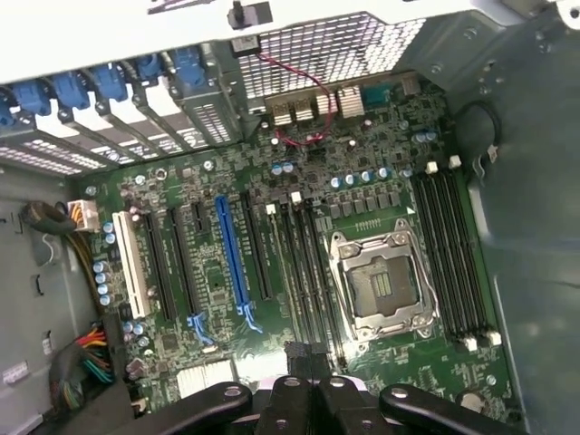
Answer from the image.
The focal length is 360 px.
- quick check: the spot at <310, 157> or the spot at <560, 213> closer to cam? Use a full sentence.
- Comparing how far the spot at <310, 157> and the spot at <560, 213> are from the camera, the nearer is the spot at <560, 213>.
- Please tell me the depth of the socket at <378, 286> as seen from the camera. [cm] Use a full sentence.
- The z-distance from the camera to the socket at <378, 286> is 29.8 cm.
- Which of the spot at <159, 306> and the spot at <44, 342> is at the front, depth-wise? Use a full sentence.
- In this photo, of the spot at <159, 306> and the spot at <44, 342>, the one closer to the camera is the spot at <44, 342>.
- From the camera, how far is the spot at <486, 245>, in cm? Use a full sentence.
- The z-distance from the camera to the spot at <486, 245> is 30.1 cm.
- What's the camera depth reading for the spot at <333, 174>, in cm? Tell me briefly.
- The spot at <333, 174> is at a depth of 30.4 cm.
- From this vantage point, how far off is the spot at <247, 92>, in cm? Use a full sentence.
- The camera's distance to the spot at <247, 92> comes out to 25.4 cm.
